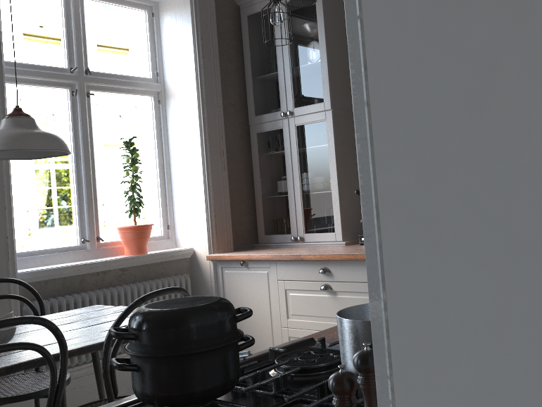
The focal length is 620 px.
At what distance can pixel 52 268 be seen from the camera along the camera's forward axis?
12.6 feet

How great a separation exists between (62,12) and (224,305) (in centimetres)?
379

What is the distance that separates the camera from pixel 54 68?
4.15 metres

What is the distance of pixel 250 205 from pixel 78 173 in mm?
1277

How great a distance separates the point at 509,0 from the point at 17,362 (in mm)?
2152

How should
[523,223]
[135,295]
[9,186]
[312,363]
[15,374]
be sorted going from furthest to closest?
[135,295]
[9,186]
[15,374]
[312,363]
[523,223]

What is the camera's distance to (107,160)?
8.50 meters

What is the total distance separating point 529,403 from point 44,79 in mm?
4173

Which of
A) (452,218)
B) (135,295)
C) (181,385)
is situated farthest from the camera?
(135,295)

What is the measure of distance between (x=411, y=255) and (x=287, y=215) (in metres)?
4.17

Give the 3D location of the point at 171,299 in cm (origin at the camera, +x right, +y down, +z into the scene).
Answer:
(-17, 16, 107)

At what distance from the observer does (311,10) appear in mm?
4304

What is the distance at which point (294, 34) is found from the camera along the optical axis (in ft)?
14.5

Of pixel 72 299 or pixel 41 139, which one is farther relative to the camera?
pixel 72 299

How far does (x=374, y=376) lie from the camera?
668 millimetres

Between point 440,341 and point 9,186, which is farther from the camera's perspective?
point 9,186

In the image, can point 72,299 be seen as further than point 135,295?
No

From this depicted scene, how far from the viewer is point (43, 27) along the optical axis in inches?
313

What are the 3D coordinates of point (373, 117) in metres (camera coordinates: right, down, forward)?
(0.07, -0.06, 0.40)

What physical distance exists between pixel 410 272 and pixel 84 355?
150 inches

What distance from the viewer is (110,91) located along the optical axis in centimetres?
445

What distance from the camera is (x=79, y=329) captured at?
8.69 ft

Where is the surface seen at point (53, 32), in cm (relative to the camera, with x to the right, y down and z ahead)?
(-273, -217, 804)
